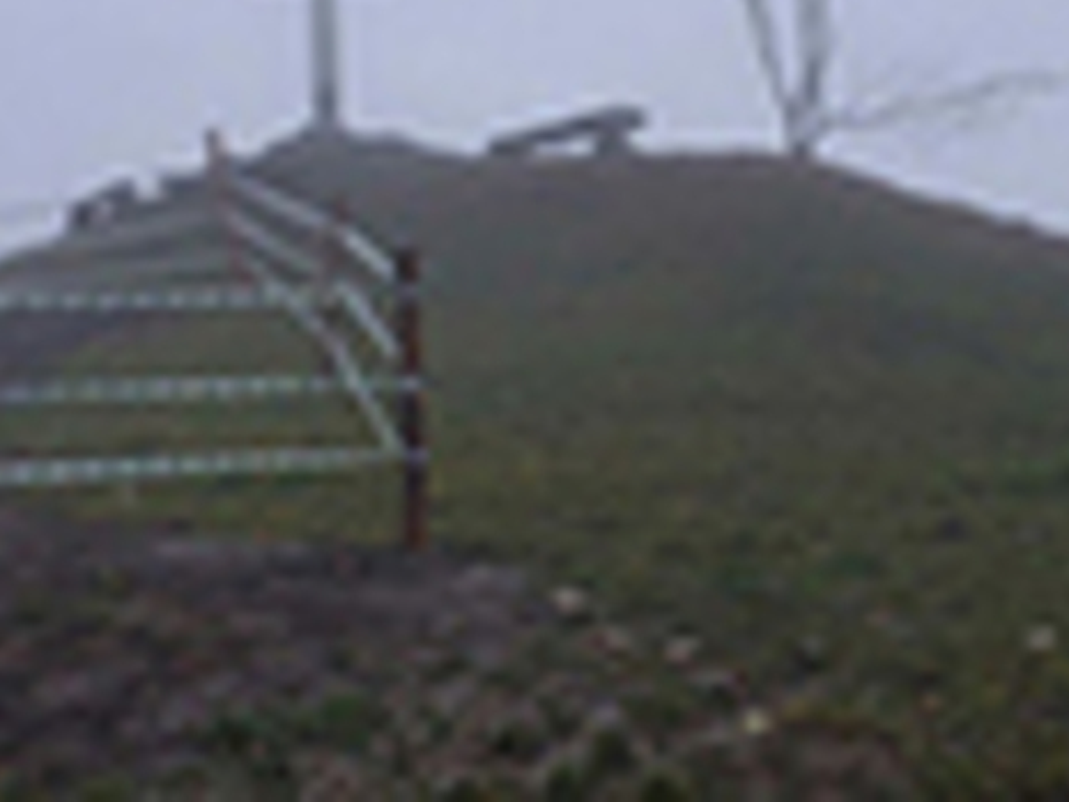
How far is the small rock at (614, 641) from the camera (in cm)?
672.7
